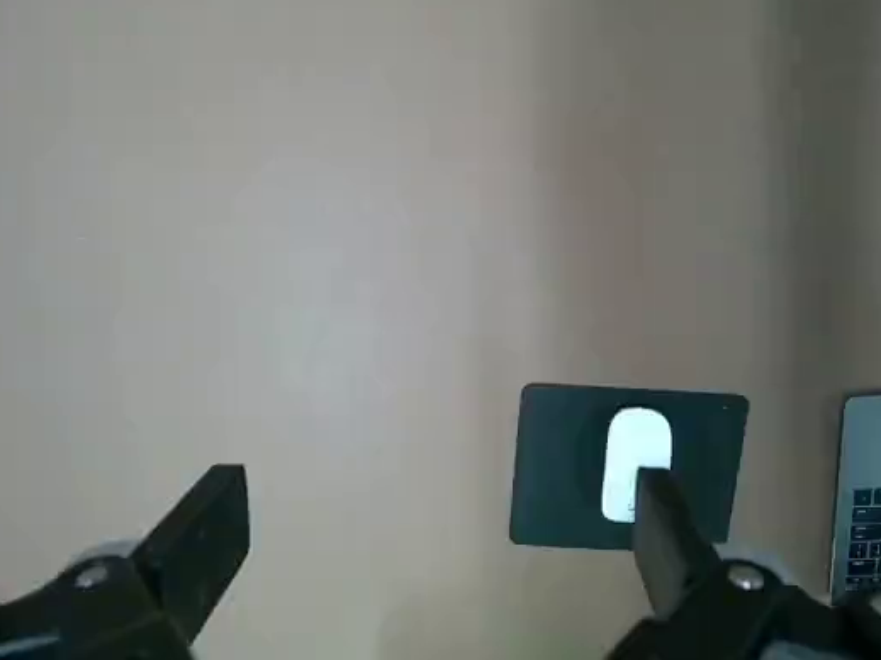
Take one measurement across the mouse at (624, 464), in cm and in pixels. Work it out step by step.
True size ≈ 5.4 cm
Opposite edges: (604, 462), (663, 468)
Size in the image = √((663 − 604)² + (468 − 462)²) = 59 px
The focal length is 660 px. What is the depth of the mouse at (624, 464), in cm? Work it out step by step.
Depth = focal length × true size / size in the image = 660 × 5.4 / 59 = 60.4 cm
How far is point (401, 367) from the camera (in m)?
0.584
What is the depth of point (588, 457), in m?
0.601
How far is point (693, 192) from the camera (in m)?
0.557
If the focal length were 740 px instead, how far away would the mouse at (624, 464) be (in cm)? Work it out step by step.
Depth = focal length × true size / size in the image = 740 × 5.4 / 59 = 67.7 cm
